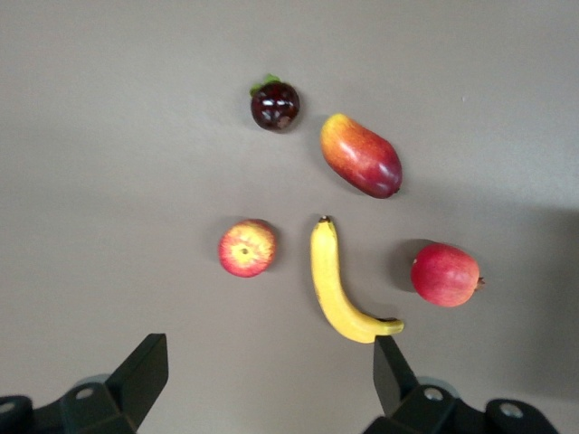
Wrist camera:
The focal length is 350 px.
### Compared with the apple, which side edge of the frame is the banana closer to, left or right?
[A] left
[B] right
[B]

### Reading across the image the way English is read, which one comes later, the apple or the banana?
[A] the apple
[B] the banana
[B]

